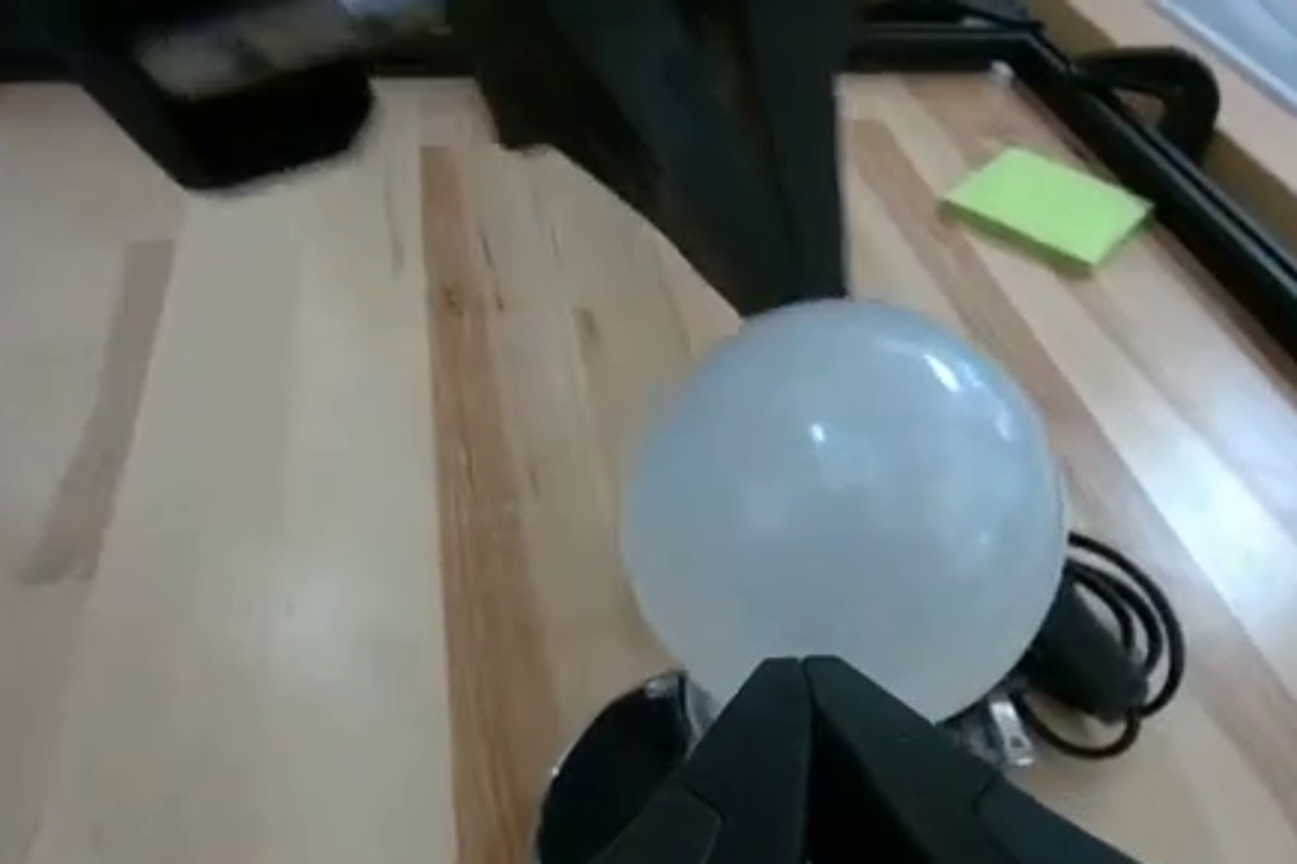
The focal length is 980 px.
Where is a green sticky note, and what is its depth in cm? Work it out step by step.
Location: (1047, 204)
Edge pixels: (978, 173), (1125, 239)
Apparent span = sqrt((1125 - 978)**2 + (239 - 173)**2) = 161 px
Actual span ~ 7.4 cm
Distance from the camera = focal length * actual span / apparent span = 980 * 7.4 / 161 = 45.0 cm
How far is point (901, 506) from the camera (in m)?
0.12
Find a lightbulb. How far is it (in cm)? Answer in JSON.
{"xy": [841, 512], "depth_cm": 12.2}
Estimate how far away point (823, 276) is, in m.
0.16
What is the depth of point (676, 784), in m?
0.07
